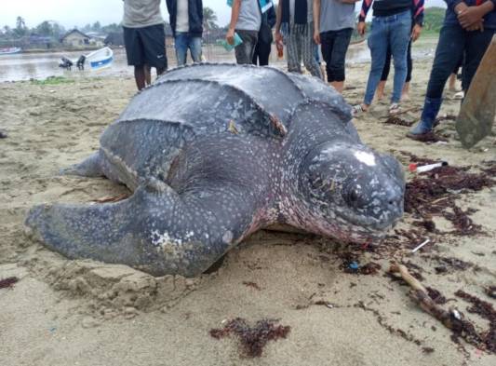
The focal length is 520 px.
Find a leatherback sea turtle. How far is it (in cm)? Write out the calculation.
Position in the image: (224, 170)
Edge pixels: (29, 212), (395, 159)
Span in pixels = √((395 − 29)² + (212 − 159)²) = 370 px
Actual span ≈ 146.0 cm
Distance from the camera = focal length × actual span / span in pixels = 520 × 146.0 / 370 = 205.2 cm
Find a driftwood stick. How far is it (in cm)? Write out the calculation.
Position in the image: (428, 302)
Edge pixels: (391, 265), (462, 329)
Span in pixels = √((462 − 391)² + (329 − 265)²) = 96 px
Actual span ≈ 32.1 cm
Distance from the camera = focal length × actual span / span in pixels = 520 × 32.1 / 96 = 173.9 cm
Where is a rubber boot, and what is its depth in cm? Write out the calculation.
Position in the image: (427, 116)
Edge pixels: (417, 134), (437, 98)
Span in pixels = √((437 − 417)² + (134 − 98)²) = 41 px
Actual span ≈ 25.8 cm
Distance from the camera = focal length × actual span / span in pixels = 520 × 25.8 / 41 = 327.2 cm
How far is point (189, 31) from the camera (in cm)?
440.9
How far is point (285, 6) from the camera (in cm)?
398.3
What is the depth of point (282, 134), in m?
2.092
